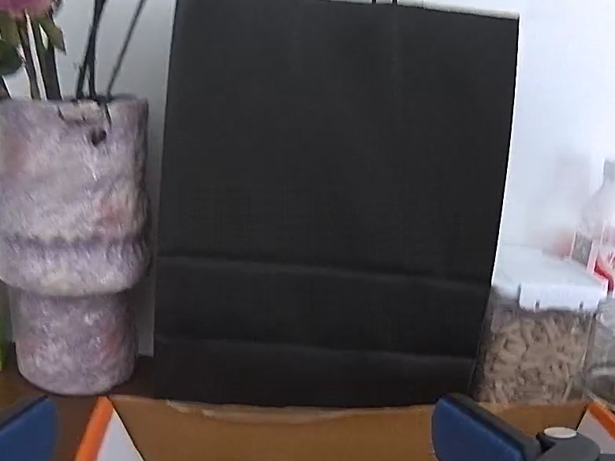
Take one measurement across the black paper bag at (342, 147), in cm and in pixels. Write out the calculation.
Physical size ≈ 24.8 cm
Edge pixels: (164, 136), (507, 158)
Size in the image = √((507 − 164)² + (158 − 136)²) = 344 px
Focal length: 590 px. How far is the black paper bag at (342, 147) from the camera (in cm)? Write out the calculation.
Distance = focal length × physical size / size in the image = 590 × 24.8 / 344 = 42.5 cm
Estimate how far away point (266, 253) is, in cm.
43.2
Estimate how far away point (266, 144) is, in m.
0.414
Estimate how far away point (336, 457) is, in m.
0.353
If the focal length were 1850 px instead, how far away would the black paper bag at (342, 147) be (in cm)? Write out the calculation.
Distance = focal length × physical size / size in the image = 1850 × 24.8 / 344 = 133.4 cm
